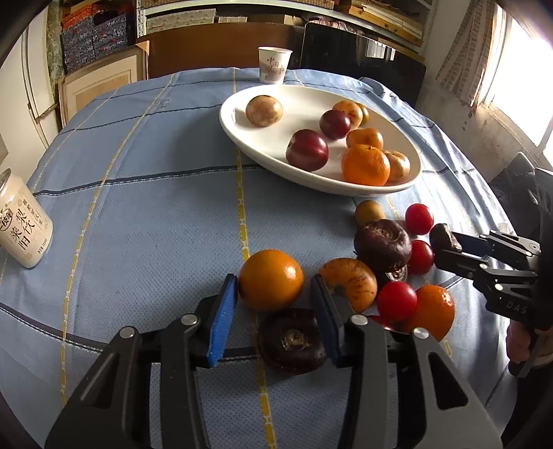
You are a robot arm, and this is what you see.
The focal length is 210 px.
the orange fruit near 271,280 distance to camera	11.2 centimetres.
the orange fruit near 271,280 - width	3.8 centimetres.
